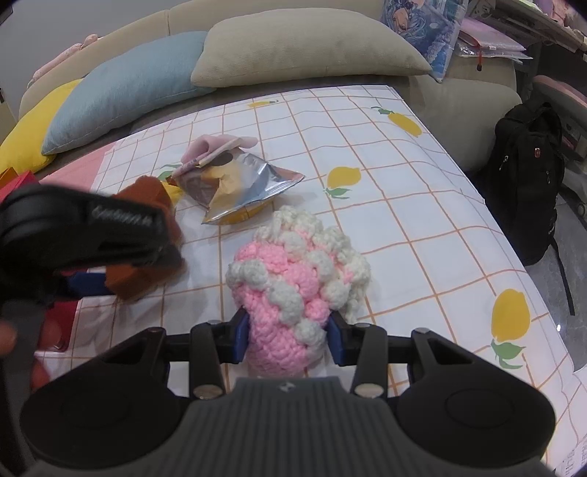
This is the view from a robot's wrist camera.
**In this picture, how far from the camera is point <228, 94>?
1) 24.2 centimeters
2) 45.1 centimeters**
2) 45.1 centimeters

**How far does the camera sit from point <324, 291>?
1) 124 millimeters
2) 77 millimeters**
1) 124 millimeters

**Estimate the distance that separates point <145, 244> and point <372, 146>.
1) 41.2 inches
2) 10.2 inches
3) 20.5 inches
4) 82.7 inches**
2) 10.2 inches

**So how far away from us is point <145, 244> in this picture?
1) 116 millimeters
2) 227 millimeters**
1) 116 millimeters

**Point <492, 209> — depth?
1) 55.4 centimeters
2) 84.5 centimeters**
1) 55.4 centimeters

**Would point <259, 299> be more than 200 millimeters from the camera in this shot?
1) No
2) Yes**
1) No

